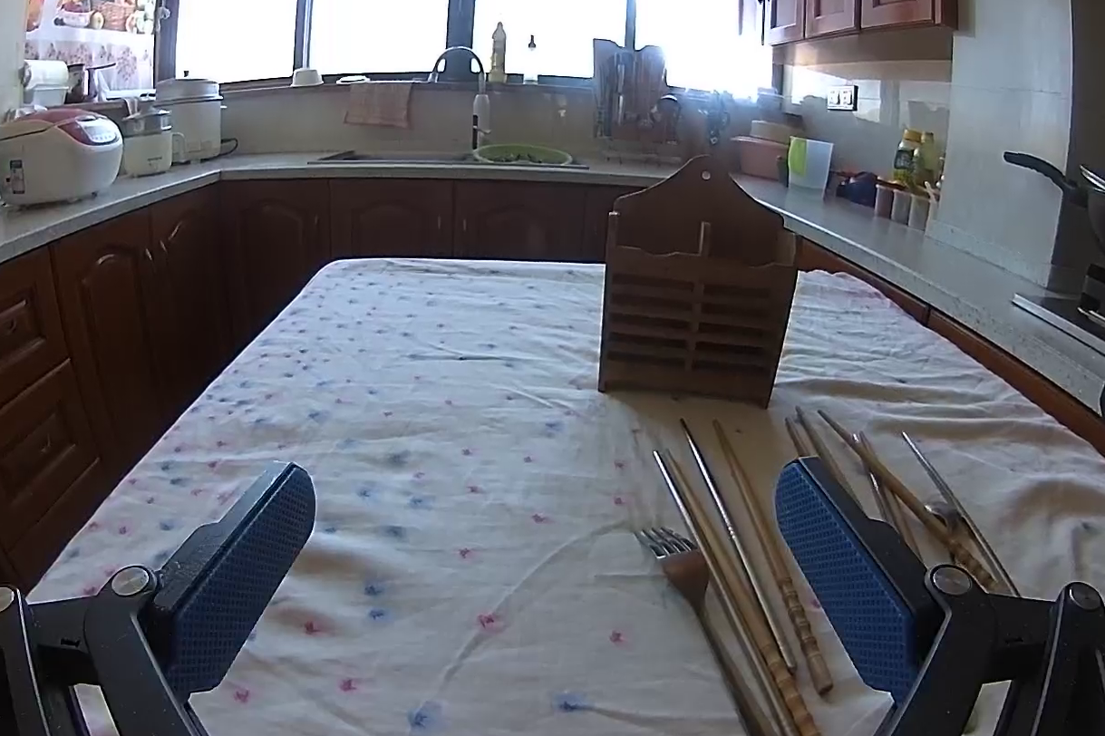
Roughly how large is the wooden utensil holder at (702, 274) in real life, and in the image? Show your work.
Physical size ≈ 19.1 cm
Opposite edges: (690, 393), (711, 159)
Size in the image = √((711 - 690)² + (393 - 159)²) = 235 px
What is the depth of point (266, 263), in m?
1.50
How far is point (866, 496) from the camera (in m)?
0.30
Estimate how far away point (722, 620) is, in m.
0.22
